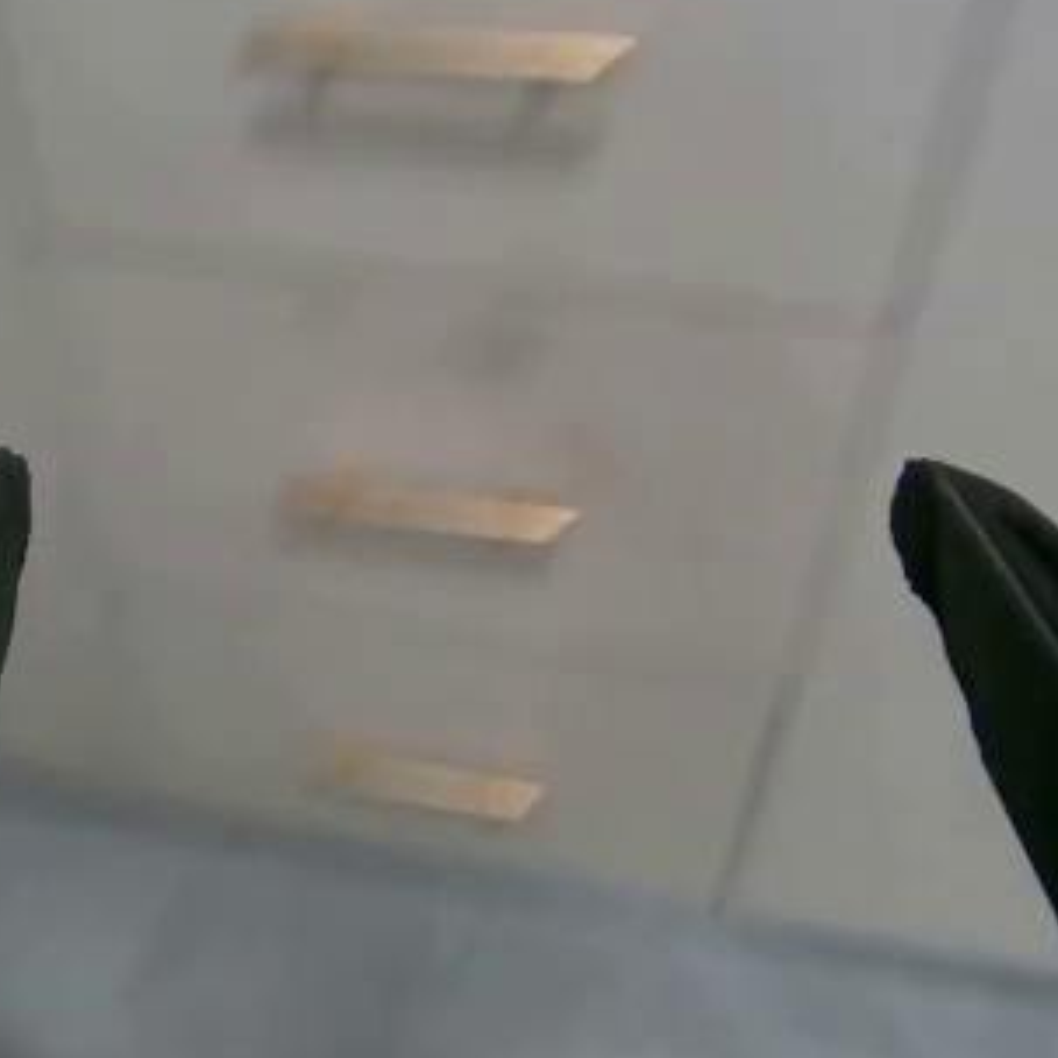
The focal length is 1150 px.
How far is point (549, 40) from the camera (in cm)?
44.3
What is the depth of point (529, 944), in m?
0.787
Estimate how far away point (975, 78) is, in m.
0.424
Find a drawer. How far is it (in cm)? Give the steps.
Position in the image: (714, 172)
Opposite edges: (29, 103), (927, 103)
Apparent size = 927 - 29 = 898 px
Real size ≈ 37.6 cm
Distance = focal length * real size / apparent size = 1150 * 37.6 / 898 = 48.2 cm
